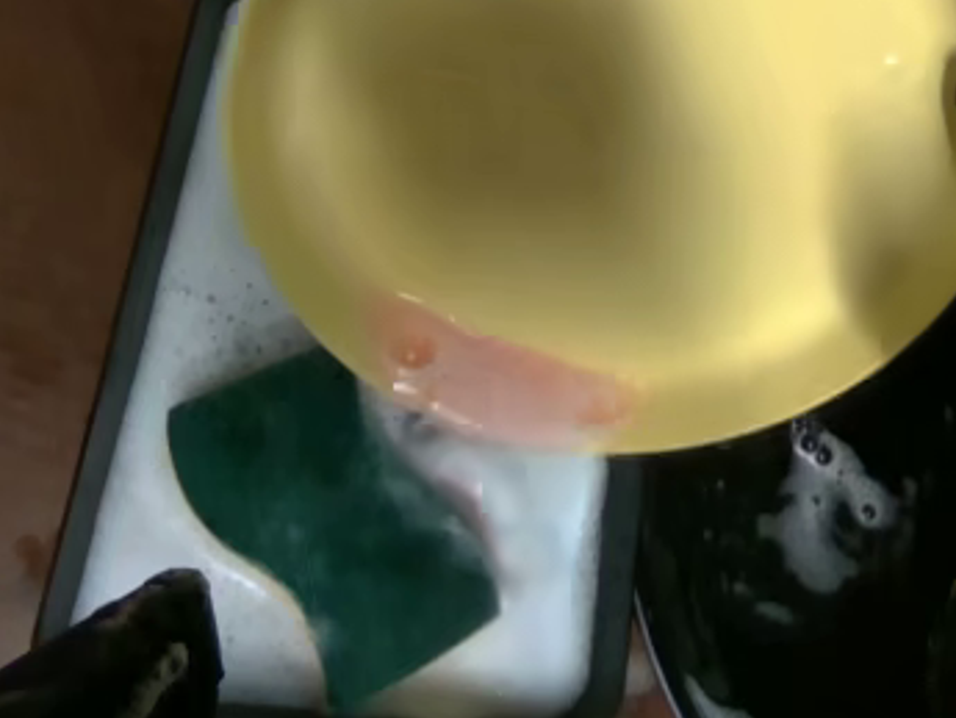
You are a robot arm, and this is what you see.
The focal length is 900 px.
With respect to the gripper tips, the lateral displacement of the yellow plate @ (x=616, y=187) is 0.011 meters right.
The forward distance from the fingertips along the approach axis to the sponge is 0.172 meters.
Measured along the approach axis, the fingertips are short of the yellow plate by 0.152 meters.
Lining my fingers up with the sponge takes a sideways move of 0.091 meters left.
